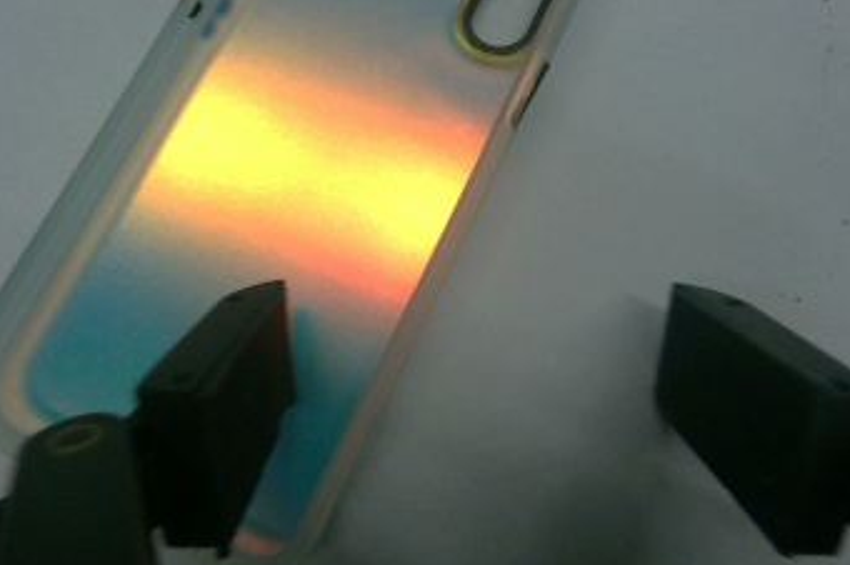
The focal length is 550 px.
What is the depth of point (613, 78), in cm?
11.4
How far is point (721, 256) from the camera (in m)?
0.106
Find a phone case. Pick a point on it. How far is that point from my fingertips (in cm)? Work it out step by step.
Where the fingertips would meet: pixel (469, 323), depth: about 11.2 cm
Phone case: pixel (293, 158), depth: about 11.3 cm
Forward = object depth - fingertip depth = 11.3 - 11.2 = 0.1 cm
Right of the fingertips: about -3.6 cm
Down from the fingertips: about -3.4 cm
Distance = sqrt(forward^2 + right^2 + down^2) = sqrt(0.1^2 + (-3.6)^2 + (-3.4)^2) = 5.0 cm
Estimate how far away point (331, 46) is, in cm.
11.7
